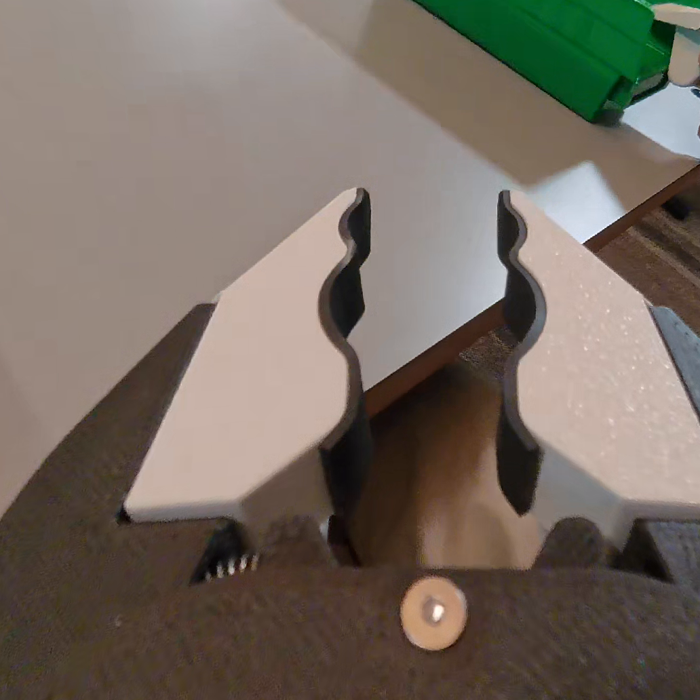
Measured from the camera, the closer of the grey table at (74, 84) and the point at (283, 74) is the grey table at (74, 84).
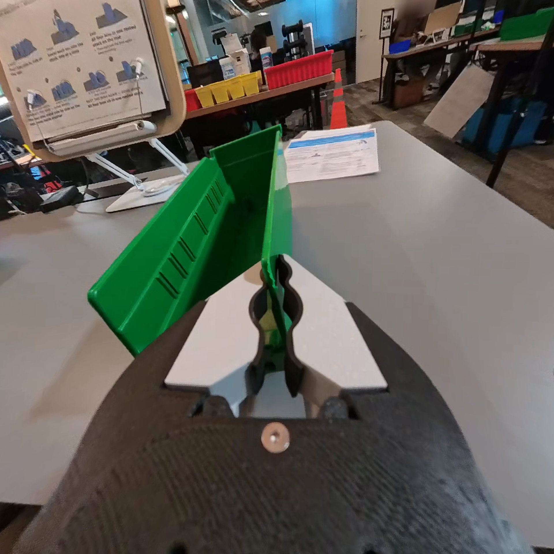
Measured from the camera, the closer of the top green bin at (179, 245) and the point at (228, 185) is the top green bin at (179, 245).
